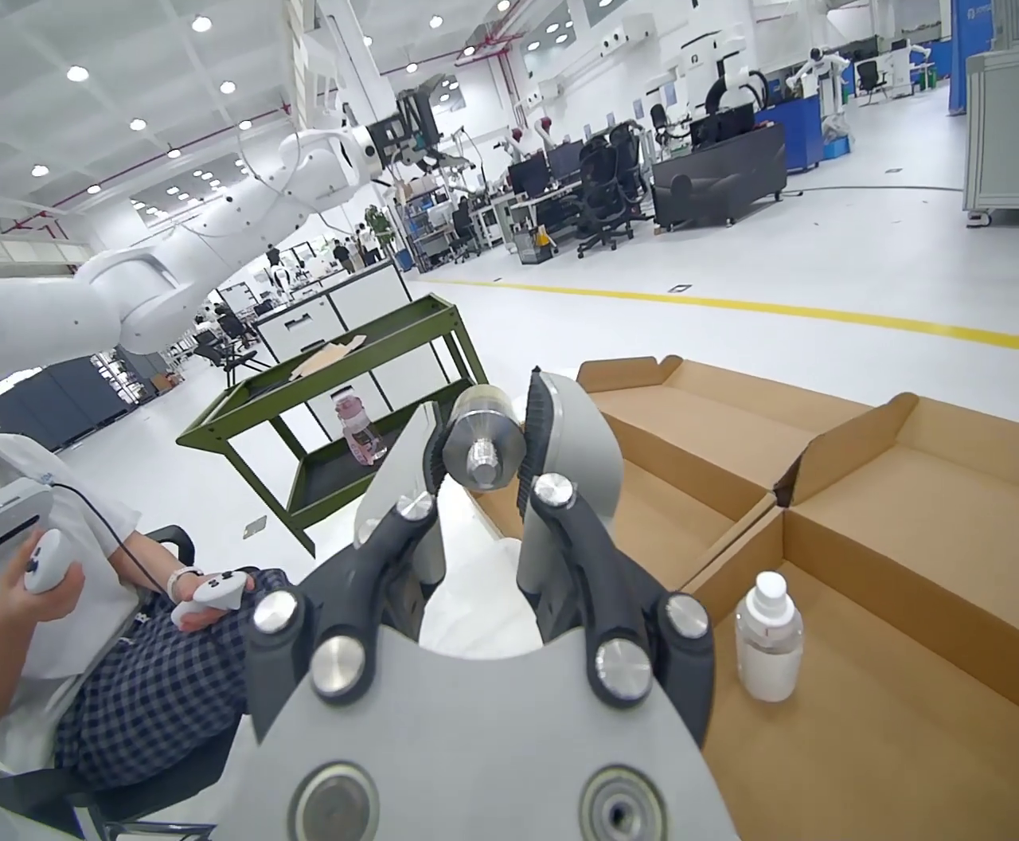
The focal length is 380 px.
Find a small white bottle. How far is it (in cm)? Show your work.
Location: (768, 647)
Edge pixels: (735, 637), (803, 637)
Size in pixels = 803 - 735 = 68 px
Actual size ≈ 3.9 cm
Depth = focal length × actual size / size in pixels = 380 × 3.9 / 68 = 21.8 cm
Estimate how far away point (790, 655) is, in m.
0.22
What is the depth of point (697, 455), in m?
0.40
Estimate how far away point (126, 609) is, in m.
0.58
